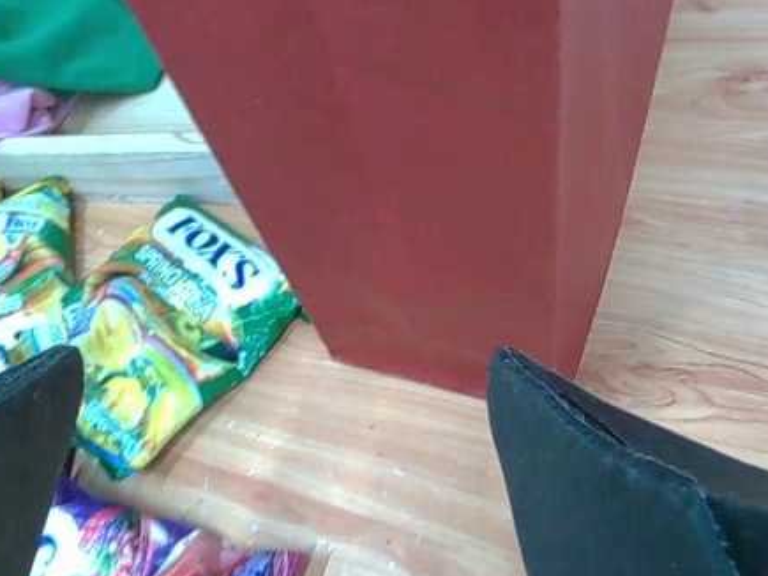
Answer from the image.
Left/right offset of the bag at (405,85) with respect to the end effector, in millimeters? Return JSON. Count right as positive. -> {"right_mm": 29}
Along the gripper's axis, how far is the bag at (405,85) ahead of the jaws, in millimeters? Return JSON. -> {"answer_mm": 57}
